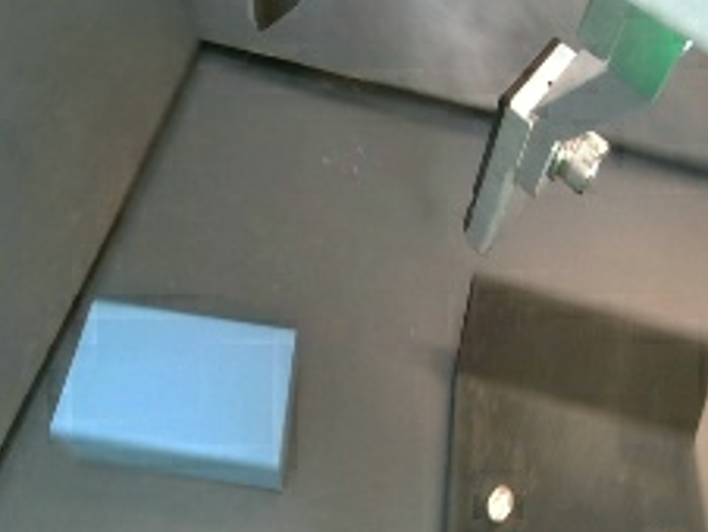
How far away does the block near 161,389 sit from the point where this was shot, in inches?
It's roughly 8.6 in from the lens.

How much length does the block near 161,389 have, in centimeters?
That's around 9.9 cm.

